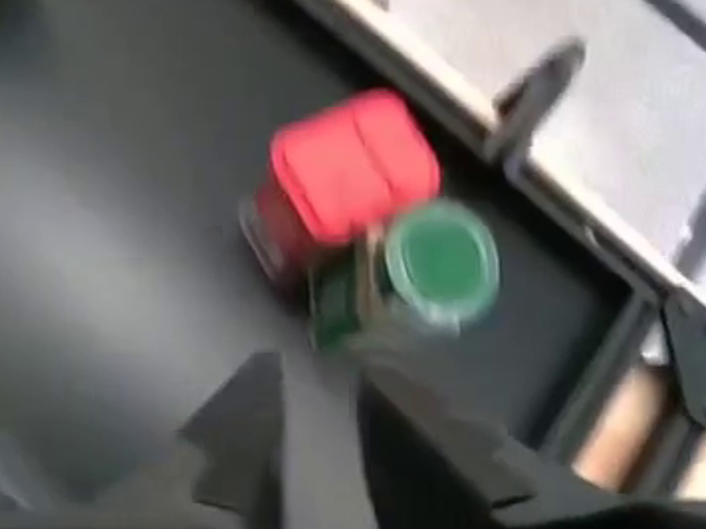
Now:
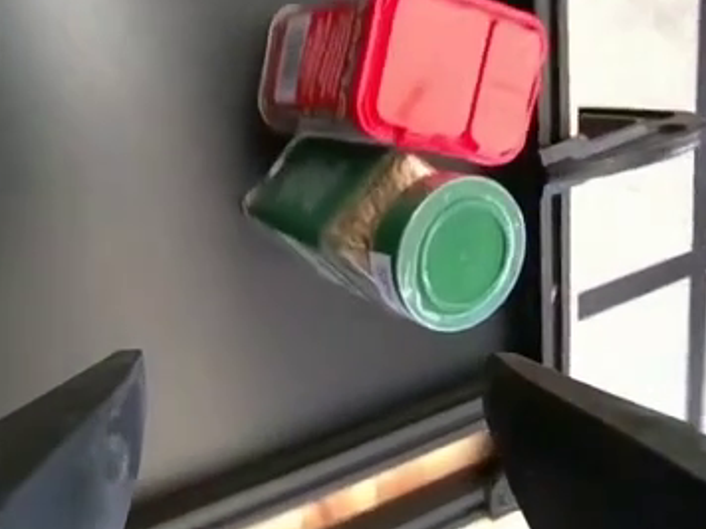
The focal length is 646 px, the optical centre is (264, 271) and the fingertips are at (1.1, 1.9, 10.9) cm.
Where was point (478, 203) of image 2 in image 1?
[424, 222]
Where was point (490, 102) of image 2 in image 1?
[391, 158]
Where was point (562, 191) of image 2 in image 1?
[520, 163]
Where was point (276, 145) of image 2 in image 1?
[303, 292]
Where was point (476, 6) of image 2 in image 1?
[333, 119]
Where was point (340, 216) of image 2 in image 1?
[359, 298]
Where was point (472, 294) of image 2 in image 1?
[471, 276]
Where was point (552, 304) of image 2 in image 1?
[597, 243]
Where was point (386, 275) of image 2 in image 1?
[407, 308]
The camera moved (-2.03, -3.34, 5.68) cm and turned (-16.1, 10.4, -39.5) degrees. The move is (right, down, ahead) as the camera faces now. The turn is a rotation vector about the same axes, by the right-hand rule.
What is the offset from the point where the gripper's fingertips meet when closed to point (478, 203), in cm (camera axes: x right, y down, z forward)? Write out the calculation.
Same point in image 1: (424, 222)
Lens distortion: small
Without the rotation = (424, 222) rotated by (16.1, -10.4, 39.5) degrees = (371, 127)
Shift in x = 371 - 478 = -107 px
Pixels from centre = 371 - 264 = 107 px
Depth = (focal length * move right - pixels from centre * move ahead) / shift = (646 * (-2.03) - 107 * 5.68) / (-107) = (-1311.38 - 607.76) / (-107) = -1919.14 / (-107) = 17.9 cm
Right of the camera = (x - centre x) * depth / focal length = (478 - 264) * 17.9 / 646 = 5.9 cm
Down from the camera = (y - centre y) * depth / focal length = (203 - 271) * 17.9 / 646 = -1.9 cm
From the fingertips = (right, down, depth) - fingertips = (5.9, -1.9, 17.9) - (1.1, 1.9, 10.9) = (4.8, -3.8, 7.0) cm
If I closed now, would that point be between the fingertips? no
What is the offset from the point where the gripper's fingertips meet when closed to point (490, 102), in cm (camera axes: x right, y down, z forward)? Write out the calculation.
Same point in image 1: (391, 158)
Lens distortion: small
Without the rotation = (391, 158) rotated by (16.1, -10.4, 39.5) degrees = (392, 53)
Shift in x = 392 - 490 = -98 px
Pixels from centre = 392 - 264 = 128 px
Depth = (focal length * move right - pixels from centre * move ahead) / shift = (646 * (-2.03) - 128 * 5.68) / (-98) = (-1311.38 - 727.04) / (-98) = -2038.42 / (-98) = 20.8 cm
Right of the camera = (x - centre x) * depth / focal length = (490 - 264) * 20.8 / 646 = 7.3 cm
Down from the camera = (y - centre y) * depth / focal length = (102 - 271) * 20.8 / 646 = -5.4 cm
From the fingertips = (right, down, depth) - fingertips = (7.3, -5.4, 20.8) - (1.1, 1.9, 10.9) = (6.2, -7.3, 9.9) cm
If I closed now, would that point be between the fingertips? no
